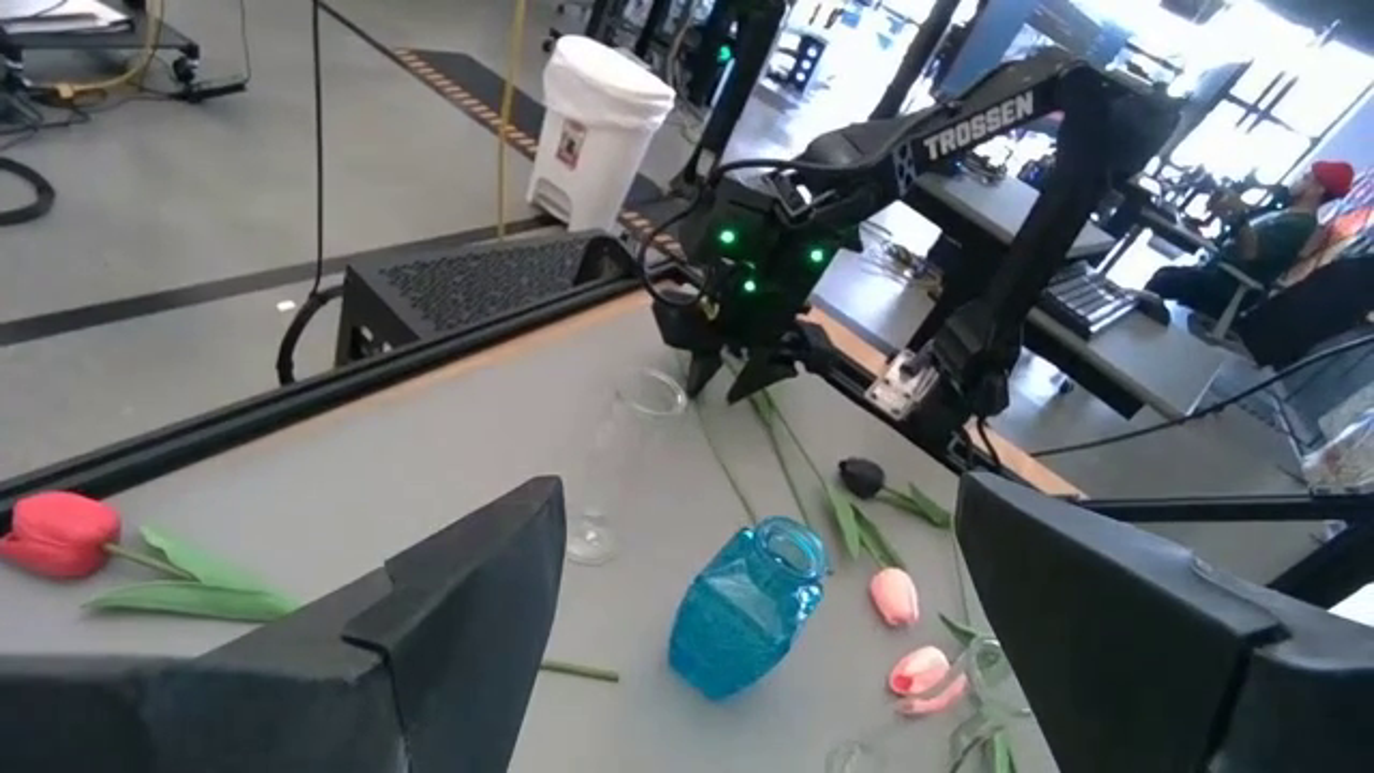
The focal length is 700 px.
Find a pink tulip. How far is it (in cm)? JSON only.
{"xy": [889, 589], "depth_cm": 56.8}
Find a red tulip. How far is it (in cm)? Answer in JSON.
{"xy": [65, 527], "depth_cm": 34.8}
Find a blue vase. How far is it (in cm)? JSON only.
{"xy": [752, 600], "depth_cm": 39.1}
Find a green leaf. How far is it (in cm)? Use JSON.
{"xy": [174, 598], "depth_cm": 35.9}
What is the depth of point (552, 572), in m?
0.101
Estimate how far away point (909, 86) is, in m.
1.285
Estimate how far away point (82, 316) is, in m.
1.487
